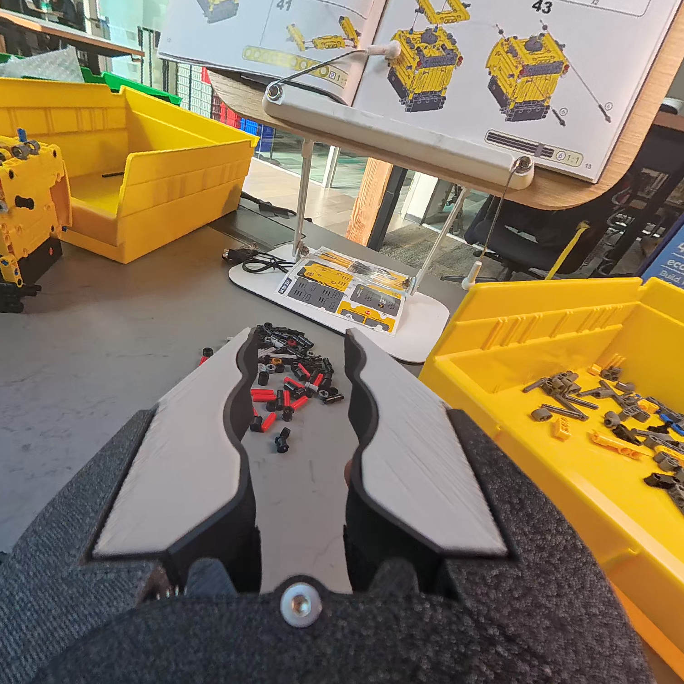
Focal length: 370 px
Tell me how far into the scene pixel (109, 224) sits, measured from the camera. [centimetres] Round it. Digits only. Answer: 30
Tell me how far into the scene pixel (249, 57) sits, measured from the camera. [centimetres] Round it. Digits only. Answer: 29
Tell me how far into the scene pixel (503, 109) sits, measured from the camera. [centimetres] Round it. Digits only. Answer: 29
